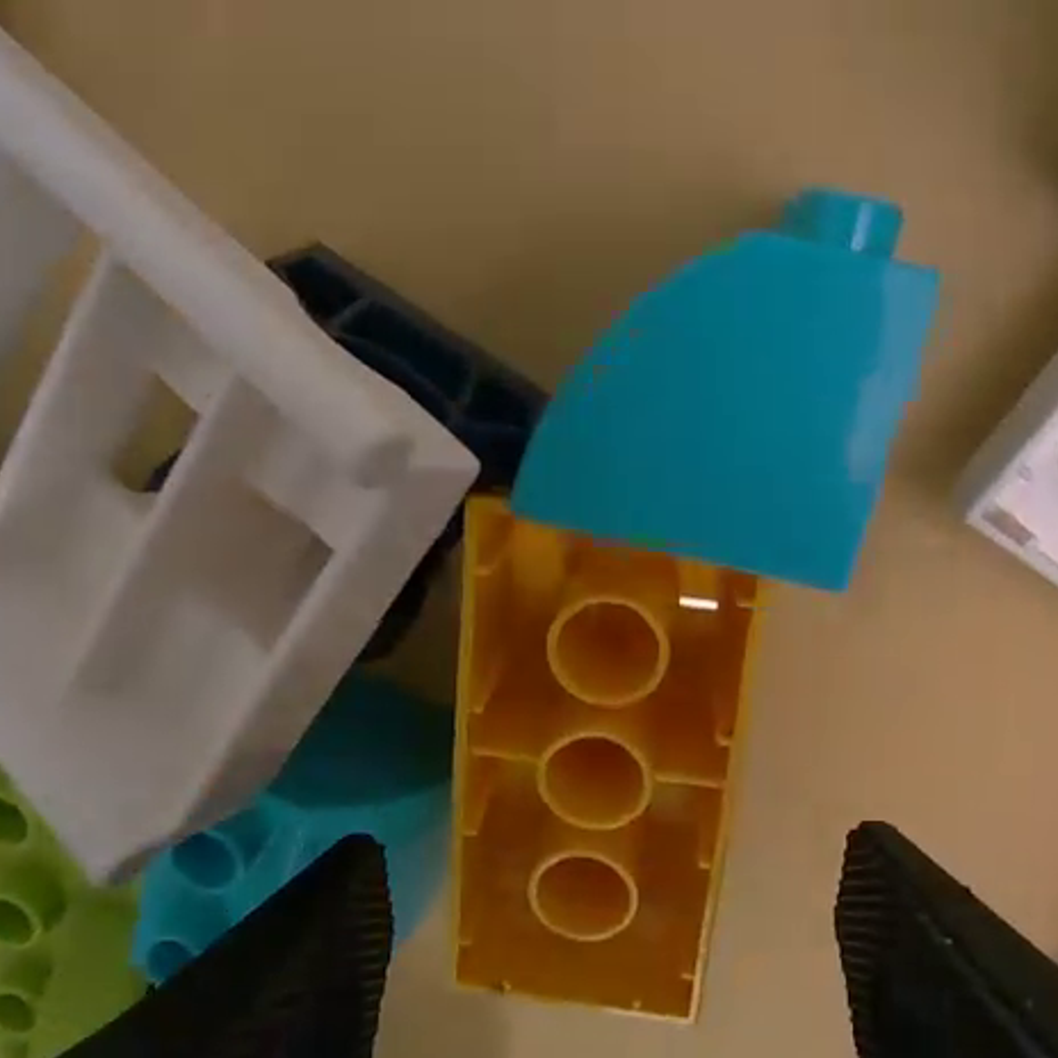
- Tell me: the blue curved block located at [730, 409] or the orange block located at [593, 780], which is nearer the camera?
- The blue curved block, I think.
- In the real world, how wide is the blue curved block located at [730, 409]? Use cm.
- I'd estimate 2.6 cm.
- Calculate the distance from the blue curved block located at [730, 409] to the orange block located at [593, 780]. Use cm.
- Just about 5.0 cm.
